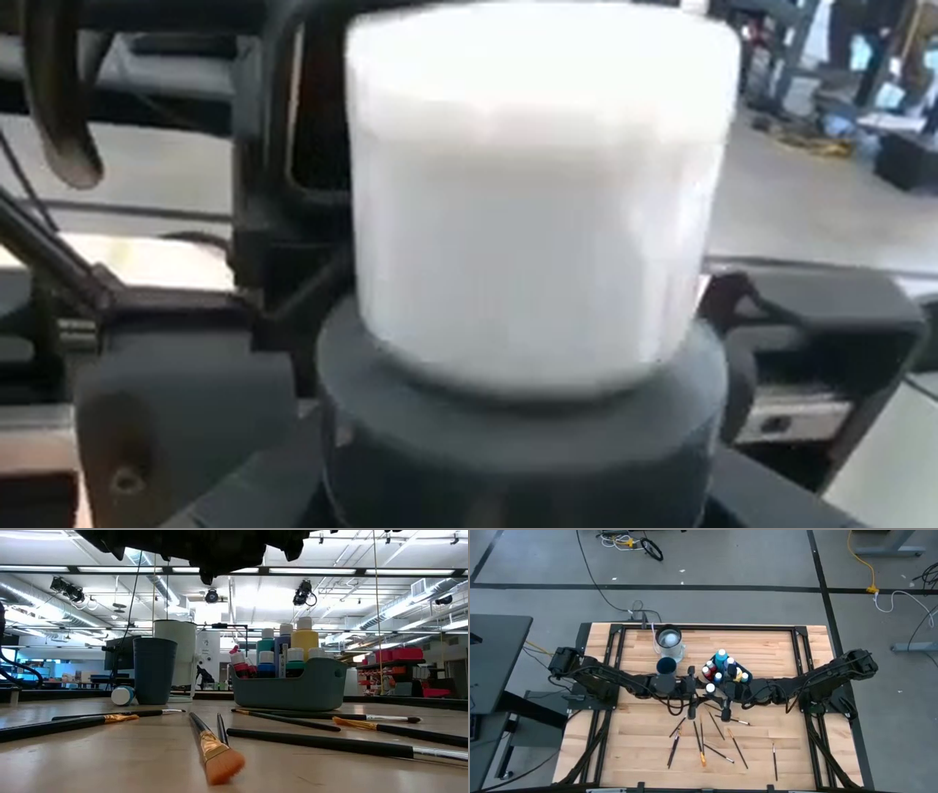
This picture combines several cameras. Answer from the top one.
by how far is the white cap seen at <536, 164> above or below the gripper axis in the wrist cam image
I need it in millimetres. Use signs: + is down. -45
